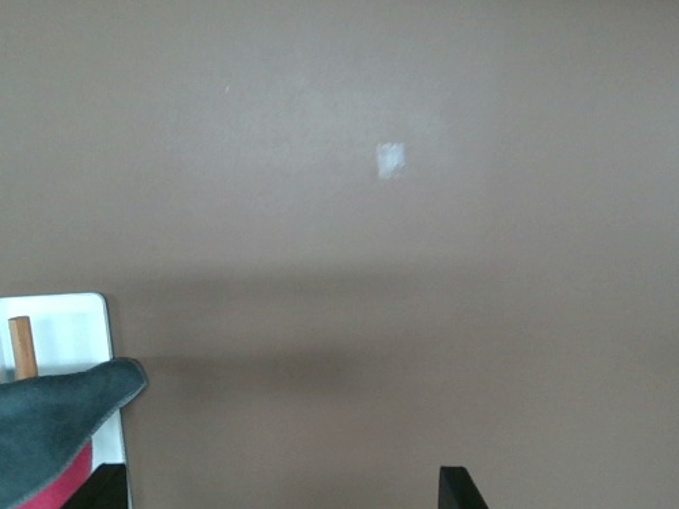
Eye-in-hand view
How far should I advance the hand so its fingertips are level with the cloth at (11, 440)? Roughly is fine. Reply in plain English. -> 0.22 meters or so.
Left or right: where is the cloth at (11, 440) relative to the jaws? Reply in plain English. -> That's left.
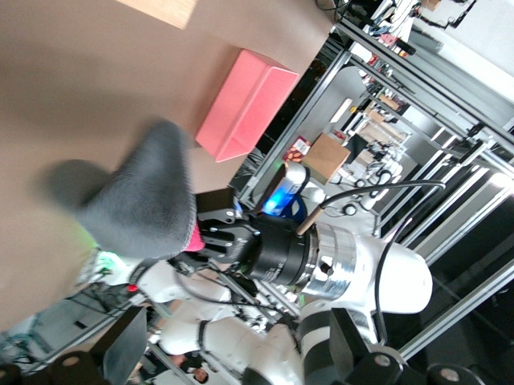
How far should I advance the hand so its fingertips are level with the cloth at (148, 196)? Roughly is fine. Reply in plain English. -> 0.19 meters or so.
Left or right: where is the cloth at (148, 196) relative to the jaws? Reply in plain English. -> That's left.
